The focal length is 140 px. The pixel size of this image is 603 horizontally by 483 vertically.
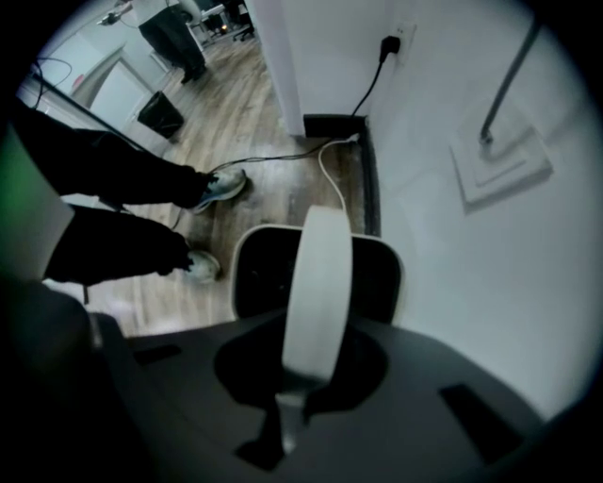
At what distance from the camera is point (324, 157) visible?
17.61 inches

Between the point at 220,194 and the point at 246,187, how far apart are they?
3.75 inches

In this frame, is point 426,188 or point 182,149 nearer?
point 426,188

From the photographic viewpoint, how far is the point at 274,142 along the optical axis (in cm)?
48.1

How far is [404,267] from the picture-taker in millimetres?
205

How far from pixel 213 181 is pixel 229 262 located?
27.6 centimetres

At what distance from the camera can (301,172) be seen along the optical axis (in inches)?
17.77

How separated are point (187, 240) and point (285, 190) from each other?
44.4 cm

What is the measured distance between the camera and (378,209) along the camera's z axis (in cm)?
32.5

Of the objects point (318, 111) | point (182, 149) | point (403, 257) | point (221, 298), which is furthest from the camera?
point (182, 149)

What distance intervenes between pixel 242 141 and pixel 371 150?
50.2 centimetres

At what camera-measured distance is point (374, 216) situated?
0.341 m

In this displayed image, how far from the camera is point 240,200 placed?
46.8 centimetres

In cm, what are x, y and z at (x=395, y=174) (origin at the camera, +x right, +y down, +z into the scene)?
(18.5, -12.7, 24.1)

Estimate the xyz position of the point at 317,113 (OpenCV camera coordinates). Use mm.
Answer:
(49, -398, 370)

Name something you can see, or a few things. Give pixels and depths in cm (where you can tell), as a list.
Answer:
- wood floor [273, 178]: 46.1 cm
- wall socket [406, 43]
- white container [254, 274]

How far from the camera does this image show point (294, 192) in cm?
44.5

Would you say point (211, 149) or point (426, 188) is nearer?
point (426, 188)
